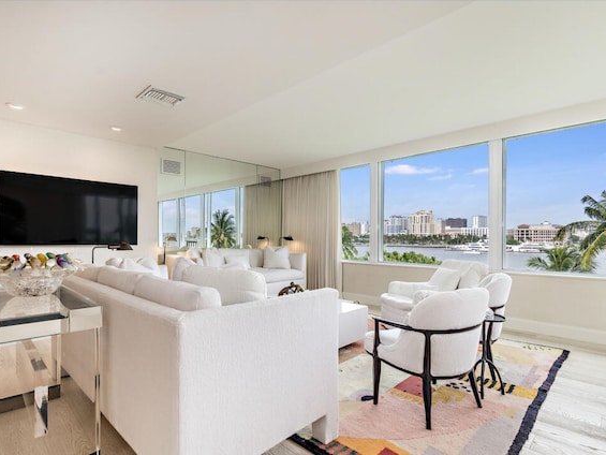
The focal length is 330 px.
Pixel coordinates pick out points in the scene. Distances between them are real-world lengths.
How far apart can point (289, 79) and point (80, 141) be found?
3283 mm

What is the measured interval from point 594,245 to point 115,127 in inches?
232

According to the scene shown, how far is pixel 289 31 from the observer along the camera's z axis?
7.47 feet

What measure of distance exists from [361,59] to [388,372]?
2626 millimetres

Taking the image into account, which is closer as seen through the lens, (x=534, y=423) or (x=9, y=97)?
(x=534, y=423)

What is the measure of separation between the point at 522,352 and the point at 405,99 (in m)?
2.84

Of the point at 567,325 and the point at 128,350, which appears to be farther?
the point at 567,325

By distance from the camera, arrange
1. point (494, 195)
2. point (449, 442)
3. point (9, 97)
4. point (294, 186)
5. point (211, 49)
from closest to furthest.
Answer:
point (449, 442) < point (211, 49) < point (9, 97) < point (494, 195) < point (294, 186)

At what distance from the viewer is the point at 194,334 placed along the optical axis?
4.10 feet

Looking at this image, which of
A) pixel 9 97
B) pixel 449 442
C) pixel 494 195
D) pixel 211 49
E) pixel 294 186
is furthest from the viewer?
pixel 294 186

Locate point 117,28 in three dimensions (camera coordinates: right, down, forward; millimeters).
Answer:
(-1244, -1334, 2241)

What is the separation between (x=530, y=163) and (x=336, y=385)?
395cm

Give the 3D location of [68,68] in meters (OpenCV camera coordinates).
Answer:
(-1.94, -1.32, 2.77)

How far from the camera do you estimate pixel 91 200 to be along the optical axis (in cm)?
458

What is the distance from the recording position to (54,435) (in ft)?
6.26

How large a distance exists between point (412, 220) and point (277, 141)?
8.30 feet

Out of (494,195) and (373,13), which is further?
(494,195)

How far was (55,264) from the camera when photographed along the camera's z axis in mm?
1976

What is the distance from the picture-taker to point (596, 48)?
8.62ft

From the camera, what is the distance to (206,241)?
6.16 m

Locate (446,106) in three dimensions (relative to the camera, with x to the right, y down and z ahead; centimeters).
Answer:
(164, -138, 378)

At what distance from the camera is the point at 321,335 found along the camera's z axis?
69.6 inches

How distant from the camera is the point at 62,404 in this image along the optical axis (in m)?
2.24
